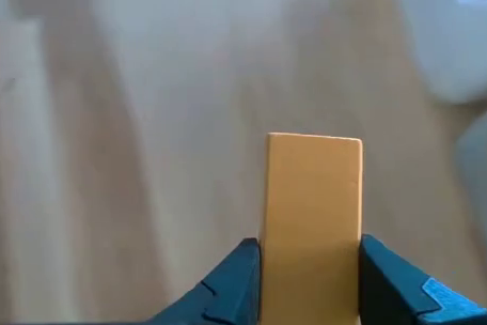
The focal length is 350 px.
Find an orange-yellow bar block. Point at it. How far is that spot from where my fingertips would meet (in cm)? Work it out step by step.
Where the fingertips would meet: at (303, 252), depth ≈ 10.9 cm
Orange-yellow bar block: at (310, 240), depth ≈ 9.6 cm
Ahead = object depth - fingertip depth = 9.6 - 10.9 = -1.3 cm
Right of the fingertips ≈ 0.1 cm
Down from the fingertips ≈ -0.6 cm
Straight-line distance = √(ahead² + right² + down²) = √((-1.3)² + 0.1² + (-0.6)²) = 1.4 cm
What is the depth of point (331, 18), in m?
0.24
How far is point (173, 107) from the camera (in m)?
0.20
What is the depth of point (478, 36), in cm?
19.2
